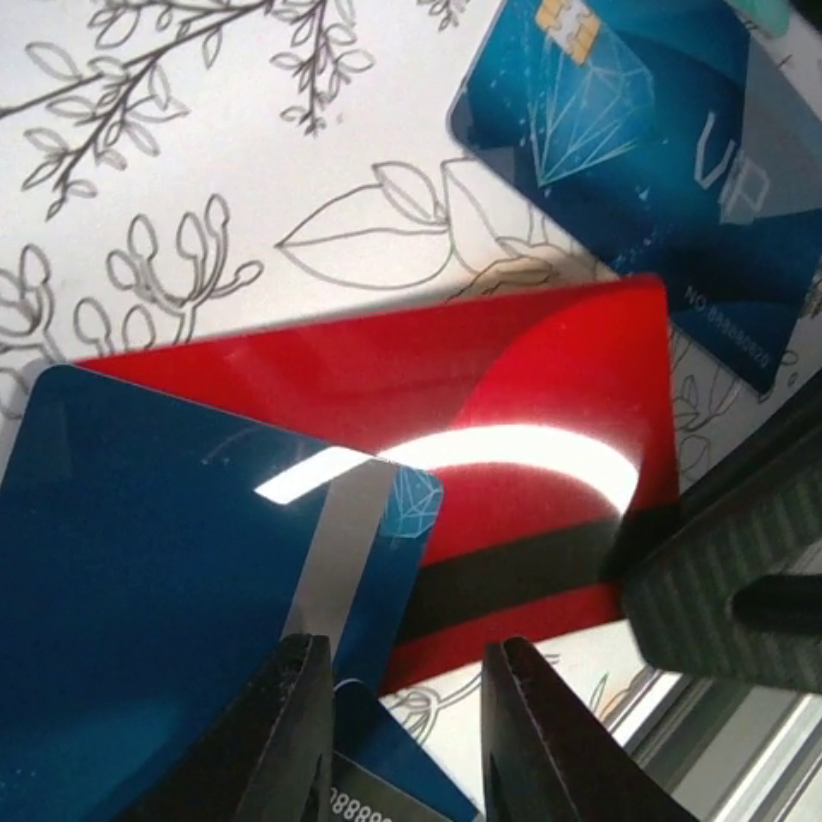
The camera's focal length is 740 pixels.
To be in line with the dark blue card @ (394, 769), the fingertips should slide 0.002 metres to the left.
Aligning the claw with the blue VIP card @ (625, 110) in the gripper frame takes 0.035 metres to the right and 0.065 metres up.
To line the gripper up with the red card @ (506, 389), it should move 0.014 metres to the right and 0.029 metres up.
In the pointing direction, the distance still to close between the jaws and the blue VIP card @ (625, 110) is 0.057 metres.
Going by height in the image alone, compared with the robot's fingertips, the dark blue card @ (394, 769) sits lower.
